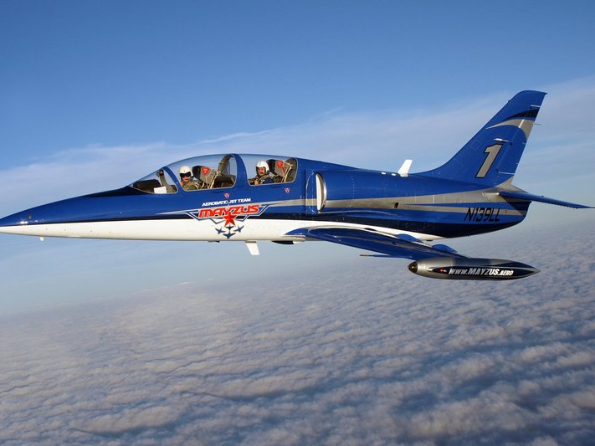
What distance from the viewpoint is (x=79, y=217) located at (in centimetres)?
949

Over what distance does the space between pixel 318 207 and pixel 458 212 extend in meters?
5.41

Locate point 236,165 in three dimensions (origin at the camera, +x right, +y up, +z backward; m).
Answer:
(-1.65, 1.56, -10.80)

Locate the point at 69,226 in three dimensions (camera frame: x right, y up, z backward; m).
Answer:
(-5.40, -0.08, -9.45)

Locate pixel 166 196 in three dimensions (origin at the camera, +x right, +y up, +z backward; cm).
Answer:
(-339, 69, -1033)

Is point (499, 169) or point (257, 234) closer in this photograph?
point (257, 234)

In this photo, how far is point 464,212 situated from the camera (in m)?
13.9

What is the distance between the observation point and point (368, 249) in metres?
9.85

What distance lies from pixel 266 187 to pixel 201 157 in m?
1.92

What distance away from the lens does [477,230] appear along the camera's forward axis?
14266 millimetres

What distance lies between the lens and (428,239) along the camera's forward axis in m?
13.7

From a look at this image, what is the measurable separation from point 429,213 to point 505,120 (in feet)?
18.7

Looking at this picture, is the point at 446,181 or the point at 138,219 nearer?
the point at 138,219

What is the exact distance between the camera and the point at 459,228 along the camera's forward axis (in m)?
14.0

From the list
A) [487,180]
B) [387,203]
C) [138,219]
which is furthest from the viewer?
[487,180]

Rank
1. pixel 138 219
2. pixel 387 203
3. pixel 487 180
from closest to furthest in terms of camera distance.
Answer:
pixel 138 219 → pixel 387 203 → pixel 487 180

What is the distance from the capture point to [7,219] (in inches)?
356

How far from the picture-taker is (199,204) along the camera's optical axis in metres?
10.4

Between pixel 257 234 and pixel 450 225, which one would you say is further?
pixel 450 225

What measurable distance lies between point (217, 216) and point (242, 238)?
3.38ft

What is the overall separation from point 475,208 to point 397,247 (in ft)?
17.9

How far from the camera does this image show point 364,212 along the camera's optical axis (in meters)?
12.1

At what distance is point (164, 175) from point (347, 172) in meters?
5.23
